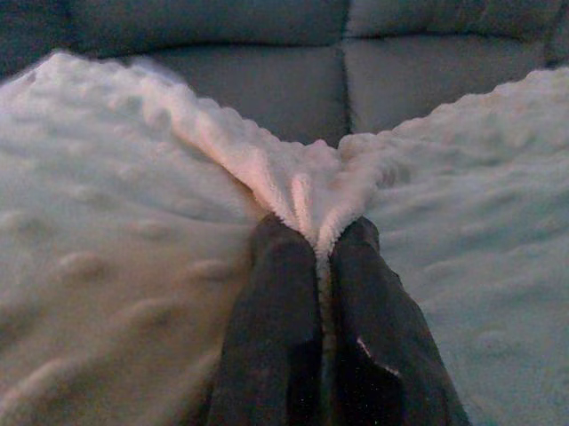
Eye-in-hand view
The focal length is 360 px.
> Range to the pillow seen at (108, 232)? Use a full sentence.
In this image, the depth of the pillow seen at (108, 232) is roughly 8.4 centimetres.
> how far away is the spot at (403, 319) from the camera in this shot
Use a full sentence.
The camera is separated from the spot at (403, 319) by 6.2 centimetres.
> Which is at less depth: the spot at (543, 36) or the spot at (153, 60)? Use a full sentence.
When the spot at (543, 36) and the spot at (153, 60) are compared by distance to the camera, the closer is the spot at (153, 60).
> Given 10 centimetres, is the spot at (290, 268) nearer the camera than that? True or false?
True
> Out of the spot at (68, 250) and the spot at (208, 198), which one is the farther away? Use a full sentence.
Measured from the camera, the farther of the spot at (68, 250) and the spot at (208, 198) is the spot at (208, 198).
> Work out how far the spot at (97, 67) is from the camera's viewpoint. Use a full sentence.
The camera is separated from the spot at (97, 67) by 16.0 centimetres.
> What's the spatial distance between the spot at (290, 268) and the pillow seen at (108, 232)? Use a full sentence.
The 3D distance between the spot at (290, 268) and the pillow seen at (108, 232) comes to 4.6 centimetres.
